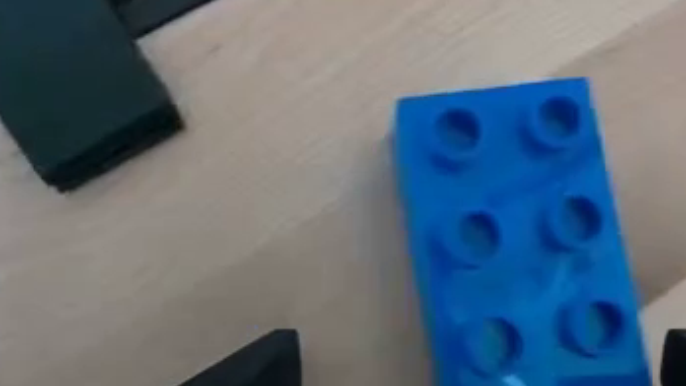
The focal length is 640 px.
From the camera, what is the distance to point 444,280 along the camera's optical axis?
8.6cm

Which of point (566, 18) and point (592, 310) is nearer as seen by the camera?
point (592, 310)

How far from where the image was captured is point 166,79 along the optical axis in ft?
0.378

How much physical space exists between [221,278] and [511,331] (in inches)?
1.92

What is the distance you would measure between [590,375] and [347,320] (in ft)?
0.133

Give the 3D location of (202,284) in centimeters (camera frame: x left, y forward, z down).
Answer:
(2.3, 10.7, 1.5)

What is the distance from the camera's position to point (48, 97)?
107 mm

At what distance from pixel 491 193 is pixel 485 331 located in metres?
0.020

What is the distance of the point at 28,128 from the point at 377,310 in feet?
0.204

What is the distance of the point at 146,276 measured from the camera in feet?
0.351

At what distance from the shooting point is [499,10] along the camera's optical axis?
0.395 ft

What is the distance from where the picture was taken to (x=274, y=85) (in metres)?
0.116

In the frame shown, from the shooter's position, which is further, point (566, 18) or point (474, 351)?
point (566, 18)

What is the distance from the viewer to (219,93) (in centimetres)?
11.5

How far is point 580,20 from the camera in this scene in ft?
0.396

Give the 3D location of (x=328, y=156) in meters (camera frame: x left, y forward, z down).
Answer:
(0.002, 0.113, -0.006)

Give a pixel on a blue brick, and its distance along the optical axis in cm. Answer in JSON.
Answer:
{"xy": [531, 290], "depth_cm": 8.6}
